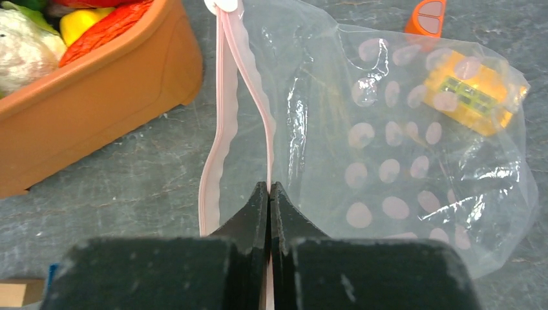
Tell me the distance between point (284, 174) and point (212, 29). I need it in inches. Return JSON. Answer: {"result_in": 9.7}
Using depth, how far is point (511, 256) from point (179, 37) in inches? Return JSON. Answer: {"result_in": 17.3}
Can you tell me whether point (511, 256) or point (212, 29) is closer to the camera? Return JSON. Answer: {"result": "point (511, 256)"}
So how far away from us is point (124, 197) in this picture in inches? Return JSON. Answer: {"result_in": 14.3}
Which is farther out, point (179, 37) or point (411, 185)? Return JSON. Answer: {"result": "point (411, 185)"}
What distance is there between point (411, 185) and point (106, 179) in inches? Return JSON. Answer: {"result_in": 15.4}
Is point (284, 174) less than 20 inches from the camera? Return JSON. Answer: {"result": true}
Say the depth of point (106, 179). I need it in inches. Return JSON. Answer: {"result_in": 14.6}
